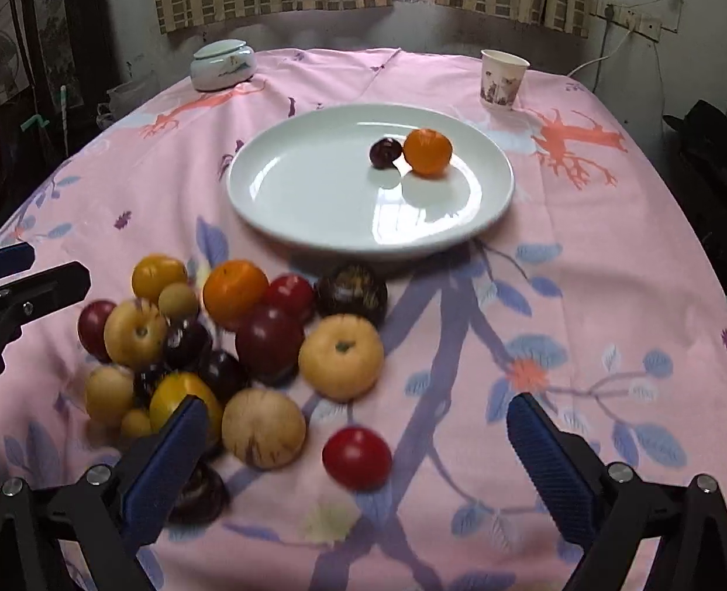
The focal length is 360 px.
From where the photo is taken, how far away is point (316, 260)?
26.4 cm

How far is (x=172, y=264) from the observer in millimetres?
230

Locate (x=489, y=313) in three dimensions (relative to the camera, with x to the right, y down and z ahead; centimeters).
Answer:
(8.4, 1.2, 22.9)

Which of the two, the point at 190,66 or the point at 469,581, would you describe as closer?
the point at 469,581

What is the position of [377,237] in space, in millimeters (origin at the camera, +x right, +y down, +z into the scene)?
(11, -44, 272)

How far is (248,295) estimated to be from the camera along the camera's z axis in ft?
0.70

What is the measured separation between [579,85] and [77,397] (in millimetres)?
911

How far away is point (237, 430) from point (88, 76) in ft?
6.12

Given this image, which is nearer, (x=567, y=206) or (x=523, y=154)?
(x=567, y=206)

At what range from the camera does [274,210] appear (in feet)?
0.96

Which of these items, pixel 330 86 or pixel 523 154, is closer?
pixel 523 154

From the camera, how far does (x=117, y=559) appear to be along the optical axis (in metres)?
0.04

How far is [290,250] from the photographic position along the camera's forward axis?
0.27 m

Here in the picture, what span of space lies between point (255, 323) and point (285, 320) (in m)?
0.02

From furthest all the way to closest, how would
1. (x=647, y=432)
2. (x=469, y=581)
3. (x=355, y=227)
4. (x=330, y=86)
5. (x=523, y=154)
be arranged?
(x=330, y=86) > (x=523, y=154) > (x=355, y=227) > (x=647, y=432) > (x=469, y=581)

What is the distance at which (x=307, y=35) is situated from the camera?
3.411 ft

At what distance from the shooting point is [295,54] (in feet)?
2.23

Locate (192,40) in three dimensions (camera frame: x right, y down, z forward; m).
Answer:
(-0.701, -1.054, 1.082)

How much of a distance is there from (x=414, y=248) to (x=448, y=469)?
133 mm

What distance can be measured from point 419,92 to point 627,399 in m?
0.51

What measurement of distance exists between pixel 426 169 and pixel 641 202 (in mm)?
247

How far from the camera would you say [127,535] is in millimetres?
50

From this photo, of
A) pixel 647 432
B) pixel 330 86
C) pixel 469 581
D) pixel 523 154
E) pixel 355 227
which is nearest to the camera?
pixel 469 581
